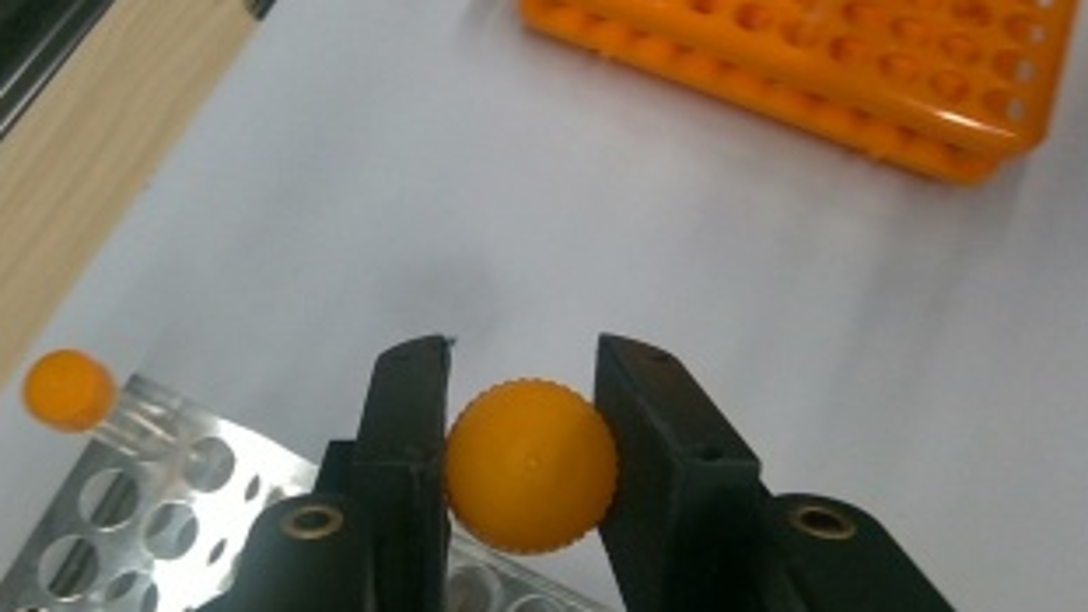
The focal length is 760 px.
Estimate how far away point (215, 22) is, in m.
0.422
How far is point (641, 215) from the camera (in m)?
0.359
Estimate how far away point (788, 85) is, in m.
0.357
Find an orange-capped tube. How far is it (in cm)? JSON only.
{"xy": [533, 466], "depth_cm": 8.4}
